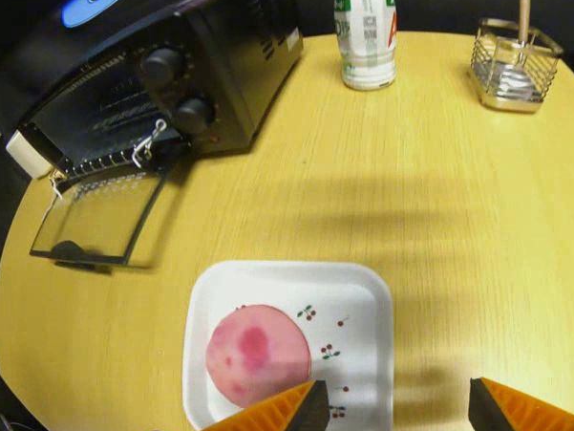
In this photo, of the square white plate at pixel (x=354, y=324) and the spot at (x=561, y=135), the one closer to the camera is the square white plate at pixel (x=354, y=324).
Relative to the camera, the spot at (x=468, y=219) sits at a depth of two hundred nine millimetres.
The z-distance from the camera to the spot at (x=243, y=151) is three hundred thirty-three millimetres.
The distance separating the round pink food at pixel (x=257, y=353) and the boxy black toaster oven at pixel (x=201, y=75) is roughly two hundred thirty-eight millimetres.
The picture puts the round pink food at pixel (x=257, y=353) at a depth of one hundred ninety-five millimetres.
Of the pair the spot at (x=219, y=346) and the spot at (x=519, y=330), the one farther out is the spot at (x=219, y=346).
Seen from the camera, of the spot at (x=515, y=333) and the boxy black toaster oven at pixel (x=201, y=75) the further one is the boxy black toaster oven at pixel (x=201, y=75).
